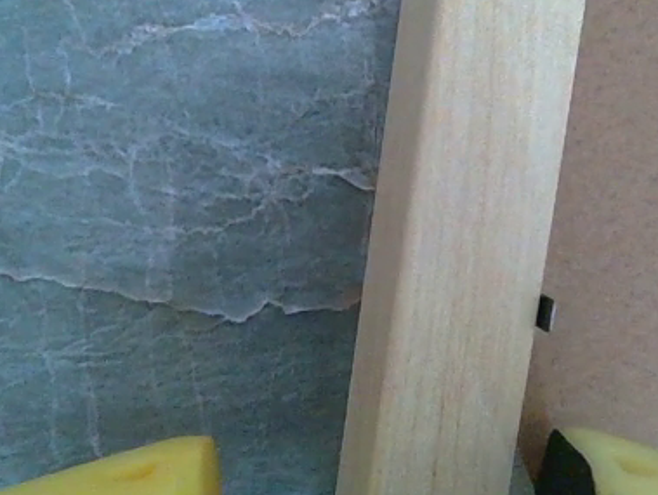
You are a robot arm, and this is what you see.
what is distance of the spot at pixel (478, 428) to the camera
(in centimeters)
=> 8.9 centimeters
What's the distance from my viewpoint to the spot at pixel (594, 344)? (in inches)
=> 4.3 inches
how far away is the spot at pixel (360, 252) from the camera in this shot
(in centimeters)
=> 10.6 centimeters
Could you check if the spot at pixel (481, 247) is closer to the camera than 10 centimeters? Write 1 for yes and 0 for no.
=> 1
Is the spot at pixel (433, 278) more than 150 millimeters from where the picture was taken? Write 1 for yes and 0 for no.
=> 0
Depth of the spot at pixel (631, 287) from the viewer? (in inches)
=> 4.3 inches
